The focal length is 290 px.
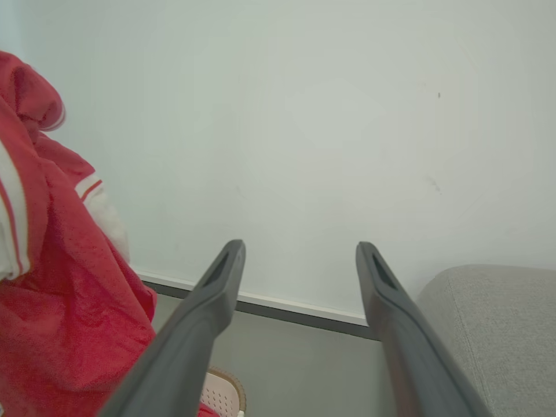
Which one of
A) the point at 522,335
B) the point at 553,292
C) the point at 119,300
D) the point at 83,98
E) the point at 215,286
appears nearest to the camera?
the point at 215,286

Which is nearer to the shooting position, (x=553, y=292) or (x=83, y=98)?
(x=553, y=292)

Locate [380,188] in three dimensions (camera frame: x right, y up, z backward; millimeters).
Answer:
(212, 43, -578)

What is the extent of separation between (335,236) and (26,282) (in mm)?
542

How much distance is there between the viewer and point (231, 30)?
0.578 meters

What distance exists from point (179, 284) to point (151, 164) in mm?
356

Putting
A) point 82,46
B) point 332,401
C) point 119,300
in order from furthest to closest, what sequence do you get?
1. point 82,46
2. point 332,401
3. point 119,300

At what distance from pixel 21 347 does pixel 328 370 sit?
597 mm

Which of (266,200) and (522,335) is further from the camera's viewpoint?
(266,200)

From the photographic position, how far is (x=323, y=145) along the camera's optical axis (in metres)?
0.590

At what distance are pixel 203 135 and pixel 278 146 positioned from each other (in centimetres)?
18.2

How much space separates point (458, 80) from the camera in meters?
0.472

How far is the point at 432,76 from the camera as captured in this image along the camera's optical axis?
1.587ft

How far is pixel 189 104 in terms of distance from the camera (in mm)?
662

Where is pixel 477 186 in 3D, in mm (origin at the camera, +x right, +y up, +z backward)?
(383, 45, -511)

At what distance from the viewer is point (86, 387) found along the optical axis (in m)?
0.210

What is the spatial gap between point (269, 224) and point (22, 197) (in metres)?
0.536

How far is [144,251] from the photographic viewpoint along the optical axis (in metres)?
0.878

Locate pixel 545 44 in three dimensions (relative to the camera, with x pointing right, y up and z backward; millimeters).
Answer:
(426, 265, -411)

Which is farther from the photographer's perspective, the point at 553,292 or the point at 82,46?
the point at 82,46

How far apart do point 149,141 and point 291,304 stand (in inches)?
21.68

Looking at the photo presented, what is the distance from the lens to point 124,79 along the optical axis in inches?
27.42

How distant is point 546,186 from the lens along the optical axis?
0.469m
